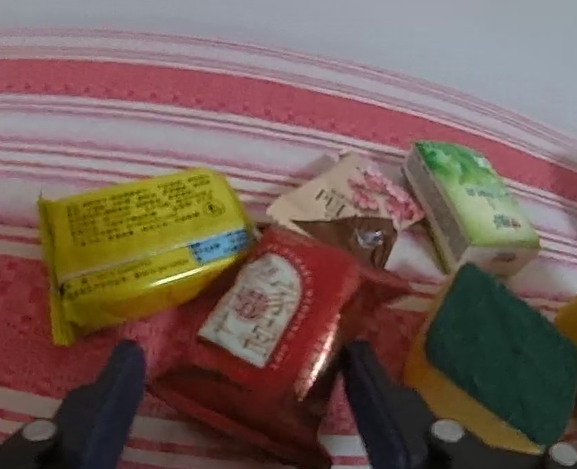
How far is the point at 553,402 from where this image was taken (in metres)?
0.12

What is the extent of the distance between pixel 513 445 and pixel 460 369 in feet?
0.11

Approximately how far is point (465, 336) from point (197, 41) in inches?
10.64

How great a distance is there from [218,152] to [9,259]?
113 mm

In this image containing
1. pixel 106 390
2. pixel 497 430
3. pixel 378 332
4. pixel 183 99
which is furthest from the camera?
pixel 183 99

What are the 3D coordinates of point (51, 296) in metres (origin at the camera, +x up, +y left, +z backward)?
(-0.021, 0.079, -0.124)

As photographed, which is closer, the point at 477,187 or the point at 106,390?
the point at 106,390

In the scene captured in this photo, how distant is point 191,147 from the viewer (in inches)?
8.09

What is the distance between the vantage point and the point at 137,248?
0.463 ft

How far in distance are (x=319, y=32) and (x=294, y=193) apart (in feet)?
0.66

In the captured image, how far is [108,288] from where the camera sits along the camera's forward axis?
0.13m

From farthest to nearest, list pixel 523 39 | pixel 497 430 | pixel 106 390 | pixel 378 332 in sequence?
pixel 523 39 > pixel 378 332 > pixel 497 430 > pixel 106 390

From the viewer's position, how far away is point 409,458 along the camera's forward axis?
6.8 cm

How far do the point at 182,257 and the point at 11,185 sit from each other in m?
0.10

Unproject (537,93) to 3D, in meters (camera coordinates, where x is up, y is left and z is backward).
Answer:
(0.141, -0.257, -0.356)

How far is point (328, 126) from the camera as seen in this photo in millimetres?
248

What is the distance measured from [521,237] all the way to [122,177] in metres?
0.19

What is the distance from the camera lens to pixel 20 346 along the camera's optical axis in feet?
0.39

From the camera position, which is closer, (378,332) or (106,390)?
(106,390)

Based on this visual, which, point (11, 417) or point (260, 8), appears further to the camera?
point (260, 8)

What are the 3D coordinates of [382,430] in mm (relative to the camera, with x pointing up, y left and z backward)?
(-41, -20, -80)

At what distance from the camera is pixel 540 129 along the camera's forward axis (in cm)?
35.9

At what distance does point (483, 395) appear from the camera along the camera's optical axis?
0.12m
